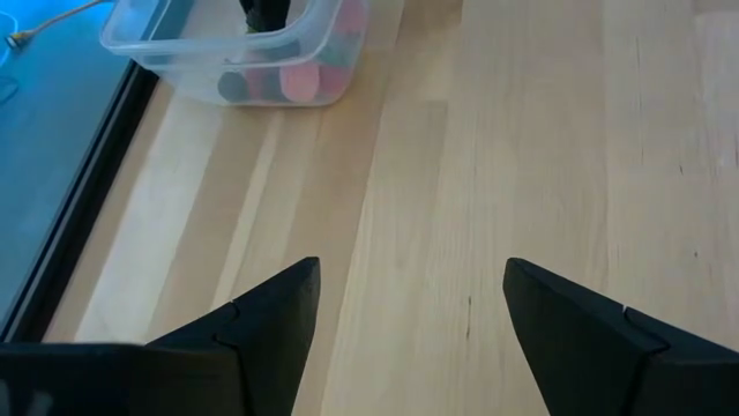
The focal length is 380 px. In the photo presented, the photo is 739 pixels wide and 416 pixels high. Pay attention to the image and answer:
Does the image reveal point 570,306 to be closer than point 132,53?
Yes

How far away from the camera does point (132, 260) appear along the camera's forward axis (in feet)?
0.940

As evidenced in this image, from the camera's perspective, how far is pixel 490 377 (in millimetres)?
190

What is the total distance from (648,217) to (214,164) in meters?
0.297

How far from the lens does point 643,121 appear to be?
0.715 feet

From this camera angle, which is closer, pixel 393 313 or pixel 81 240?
pixel 393 313

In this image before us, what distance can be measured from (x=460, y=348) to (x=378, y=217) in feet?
0.302

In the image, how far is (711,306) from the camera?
176mm

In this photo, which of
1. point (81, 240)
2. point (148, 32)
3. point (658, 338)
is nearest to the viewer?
point (658, 338)

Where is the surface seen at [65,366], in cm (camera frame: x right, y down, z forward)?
(-2.9, 1.5, 3.5)

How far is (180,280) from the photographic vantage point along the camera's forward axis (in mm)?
267

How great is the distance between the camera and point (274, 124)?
0.299 m

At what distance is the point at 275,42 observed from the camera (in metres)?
0.211

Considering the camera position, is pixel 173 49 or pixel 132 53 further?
pixel 132 53

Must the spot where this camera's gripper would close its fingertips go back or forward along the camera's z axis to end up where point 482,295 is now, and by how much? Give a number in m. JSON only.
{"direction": "forward", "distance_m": 0.097}

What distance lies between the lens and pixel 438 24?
0.290m

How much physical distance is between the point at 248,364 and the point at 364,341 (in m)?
0.158

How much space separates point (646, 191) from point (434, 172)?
118 millimetres

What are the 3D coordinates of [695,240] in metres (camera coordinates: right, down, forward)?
(0.164, 0.015, 0.188)

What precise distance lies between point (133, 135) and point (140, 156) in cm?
2.9

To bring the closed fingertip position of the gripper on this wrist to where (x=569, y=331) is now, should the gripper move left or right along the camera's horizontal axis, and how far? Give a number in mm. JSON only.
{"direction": "right", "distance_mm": 29}

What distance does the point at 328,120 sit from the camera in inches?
11.21

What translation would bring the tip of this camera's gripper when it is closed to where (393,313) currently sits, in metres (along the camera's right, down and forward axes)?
(0.002, 0.040, 0.107)

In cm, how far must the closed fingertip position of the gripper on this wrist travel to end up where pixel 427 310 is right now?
11.0

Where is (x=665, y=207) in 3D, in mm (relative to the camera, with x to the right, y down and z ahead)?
(156, -2, 198)

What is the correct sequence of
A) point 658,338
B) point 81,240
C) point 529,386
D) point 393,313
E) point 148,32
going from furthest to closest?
point 81,240, point 148,32, point 393,313, point 529,386, point 658,338

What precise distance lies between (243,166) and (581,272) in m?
0.241
